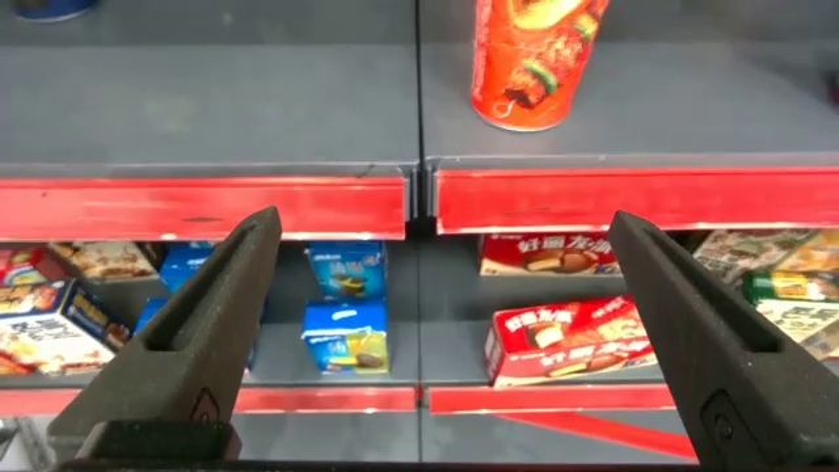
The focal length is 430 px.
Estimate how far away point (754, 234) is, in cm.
53.0
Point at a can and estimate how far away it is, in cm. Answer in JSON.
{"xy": [534, 33], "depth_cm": 23.0}
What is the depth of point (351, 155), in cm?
26.6
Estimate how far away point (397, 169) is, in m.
0.260
